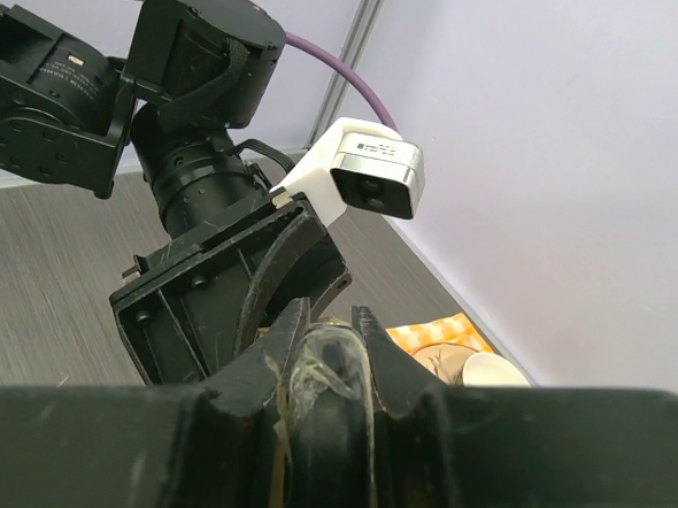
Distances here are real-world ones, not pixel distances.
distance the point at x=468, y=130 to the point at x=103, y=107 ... 0.63m.
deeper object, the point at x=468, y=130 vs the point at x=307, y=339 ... The point at x=468, y=130.
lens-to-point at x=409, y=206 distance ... 0.23m.
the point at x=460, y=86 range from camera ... 0.75m.
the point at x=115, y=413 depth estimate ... 0.03m.
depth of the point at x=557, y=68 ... 0.62m.
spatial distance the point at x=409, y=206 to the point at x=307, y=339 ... 0.14m.
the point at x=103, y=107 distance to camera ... 0.24m.
